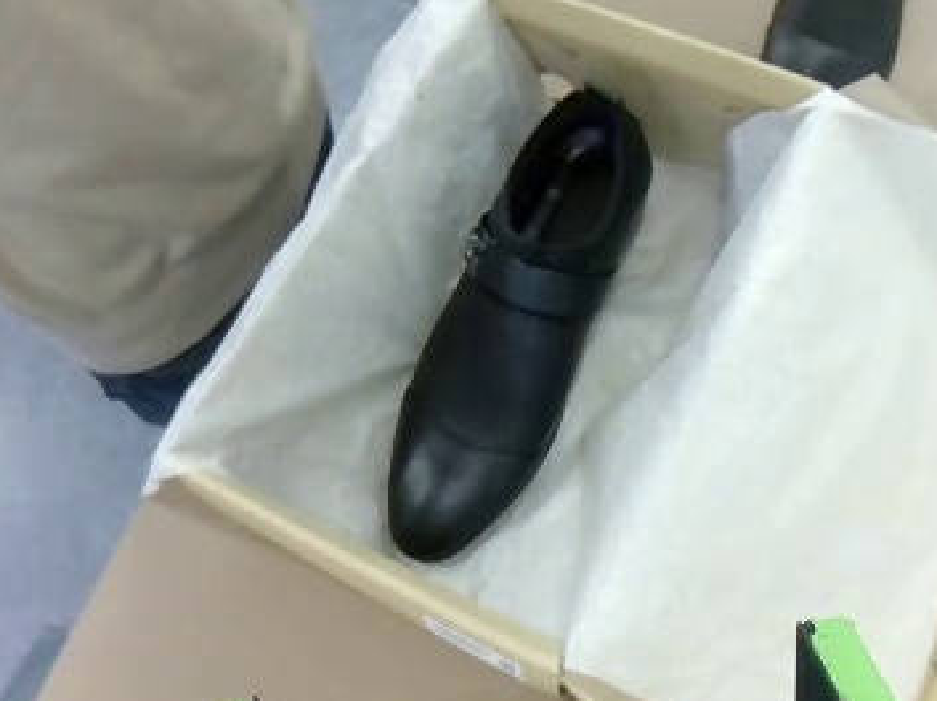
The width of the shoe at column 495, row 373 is 7.5 cm.
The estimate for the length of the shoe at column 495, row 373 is 26.6 cm.
